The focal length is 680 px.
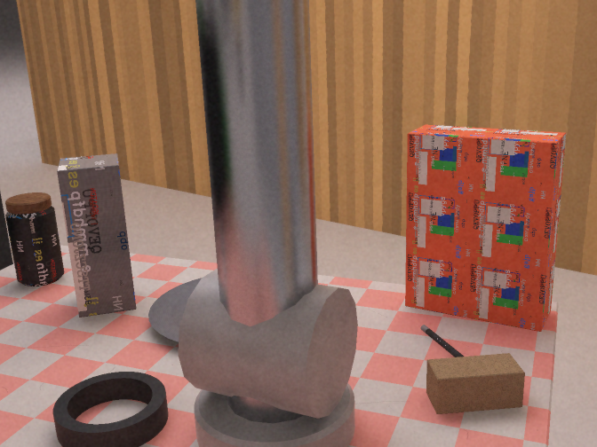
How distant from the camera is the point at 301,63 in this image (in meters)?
0.492

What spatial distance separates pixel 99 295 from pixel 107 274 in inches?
1.17

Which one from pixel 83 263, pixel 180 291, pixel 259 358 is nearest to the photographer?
pixel 259 358

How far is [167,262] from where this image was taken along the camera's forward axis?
1.025 metres

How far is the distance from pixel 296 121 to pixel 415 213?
341 millimetres

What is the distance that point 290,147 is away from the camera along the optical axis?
50.0 cm

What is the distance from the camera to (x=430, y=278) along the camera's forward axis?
820 mm

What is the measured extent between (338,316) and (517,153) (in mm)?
300

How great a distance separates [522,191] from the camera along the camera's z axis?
735 millimetres

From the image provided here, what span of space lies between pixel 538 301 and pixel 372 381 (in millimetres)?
221

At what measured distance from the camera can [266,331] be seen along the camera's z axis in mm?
533

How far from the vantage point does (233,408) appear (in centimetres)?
58.3

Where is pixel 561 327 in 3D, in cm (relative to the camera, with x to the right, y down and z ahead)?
(97.5, 38.8, 252.8)

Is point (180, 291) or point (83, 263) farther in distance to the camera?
point (180, 291)

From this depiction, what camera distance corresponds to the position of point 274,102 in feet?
1.592

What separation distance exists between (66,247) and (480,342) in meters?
0.683

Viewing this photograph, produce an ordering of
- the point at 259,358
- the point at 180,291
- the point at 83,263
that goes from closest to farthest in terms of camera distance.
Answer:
the point at 259,358 → the point at 83,263 → the point at 180,291

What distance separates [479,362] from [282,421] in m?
0.200

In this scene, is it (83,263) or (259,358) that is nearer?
(259,358)

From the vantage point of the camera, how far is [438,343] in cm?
75.1

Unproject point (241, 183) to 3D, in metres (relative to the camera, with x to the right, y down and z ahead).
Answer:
(-0.042, -0.030, 0.502)

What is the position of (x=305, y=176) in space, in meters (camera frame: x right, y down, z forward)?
(0.005, -0.035, 0.518)
